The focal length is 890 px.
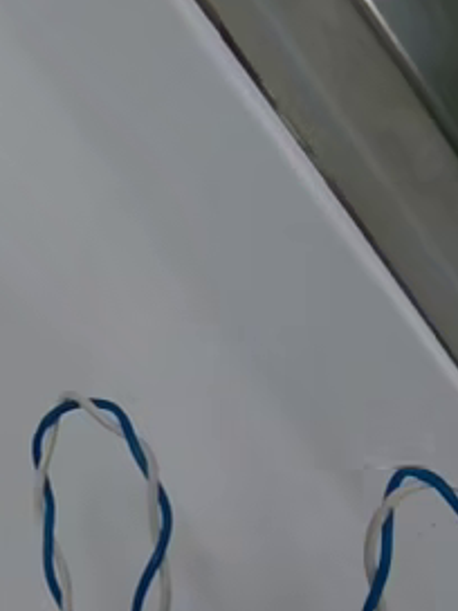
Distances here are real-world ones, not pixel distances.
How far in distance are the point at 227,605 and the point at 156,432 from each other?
0.101 feet

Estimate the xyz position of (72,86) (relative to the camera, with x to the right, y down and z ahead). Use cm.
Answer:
(-2.4, -3.3, 14.3)

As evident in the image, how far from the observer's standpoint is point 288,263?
14.2 cm

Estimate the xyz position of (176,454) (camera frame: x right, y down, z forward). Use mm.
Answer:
(-8, 24, 141)

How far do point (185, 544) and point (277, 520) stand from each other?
15 millimetres

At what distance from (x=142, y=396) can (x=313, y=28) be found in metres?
0.058

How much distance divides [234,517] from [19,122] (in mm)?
71

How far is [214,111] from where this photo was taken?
14.3 centimetres

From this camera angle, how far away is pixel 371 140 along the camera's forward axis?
5.21 inches

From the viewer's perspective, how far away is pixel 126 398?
0.463 ft

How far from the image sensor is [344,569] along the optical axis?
0.458ft

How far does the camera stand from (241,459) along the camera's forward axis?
0.141 meters

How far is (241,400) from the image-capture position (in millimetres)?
141

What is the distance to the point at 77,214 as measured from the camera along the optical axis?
0.142 meters

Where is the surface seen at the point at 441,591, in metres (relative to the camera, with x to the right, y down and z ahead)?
(0.034, 0.046, 0.139)

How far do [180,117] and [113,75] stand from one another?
1.2 cm

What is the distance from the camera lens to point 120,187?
0.142 metres

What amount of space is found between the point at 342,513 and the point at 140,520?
0.107 feet
